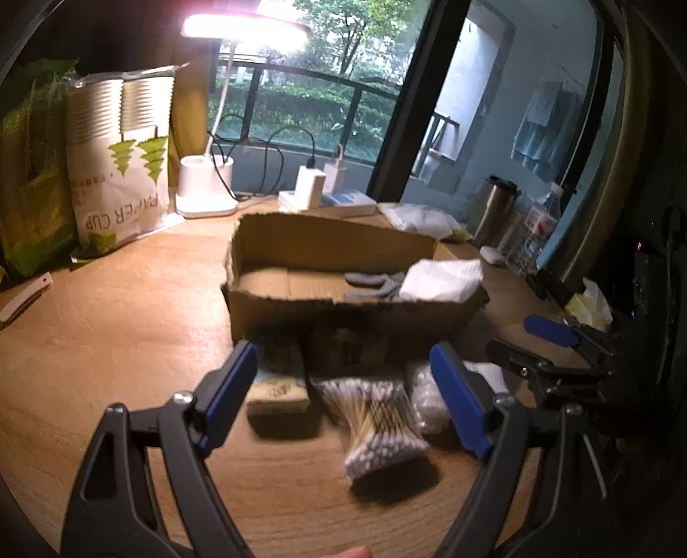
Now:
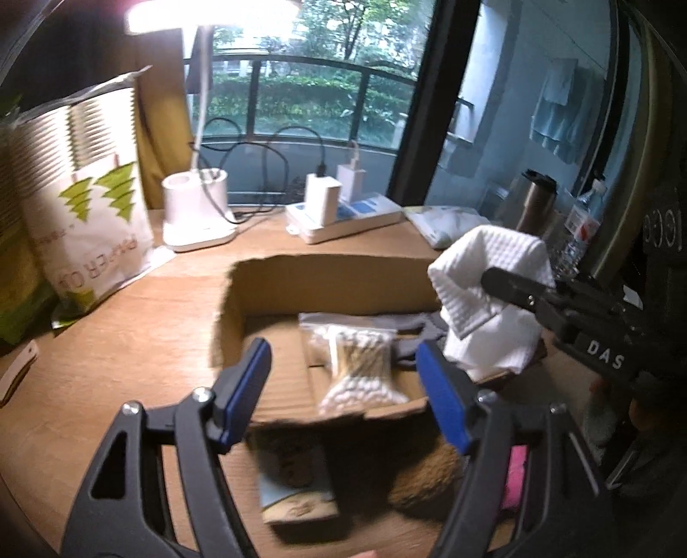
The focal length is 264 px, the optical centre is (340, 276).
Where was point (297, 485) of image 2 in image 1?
[277, 370]
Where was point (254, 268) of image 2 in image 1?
[256, 221]
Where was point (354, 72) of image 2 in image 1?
[348, 87]
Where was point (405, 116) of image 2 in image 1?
[386, 130]
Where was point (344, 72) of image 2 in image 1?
[338, 86]
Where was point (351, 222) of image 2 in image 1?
[332, 208]
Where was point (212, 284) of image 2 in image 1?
[217, 242]
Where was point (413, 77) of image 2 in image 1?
[396, 94]
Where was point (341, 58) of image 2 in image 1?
[337, 72]
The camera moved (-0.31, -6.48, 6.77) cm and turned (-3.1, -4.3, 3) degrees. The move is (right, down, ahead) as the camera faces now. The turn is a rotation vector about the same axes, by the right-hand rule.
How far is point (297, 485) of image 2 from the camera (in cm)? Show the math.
Same point in image 1: (277, 370)
Lens distortion: too large to triangulate
Depth ~ 12.0 cm
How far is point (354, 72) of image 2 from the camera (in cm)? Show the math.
Same point in image 1: (348, 87)
Lens distortion: too large to triangulate
Depth ~ 40.4 cm
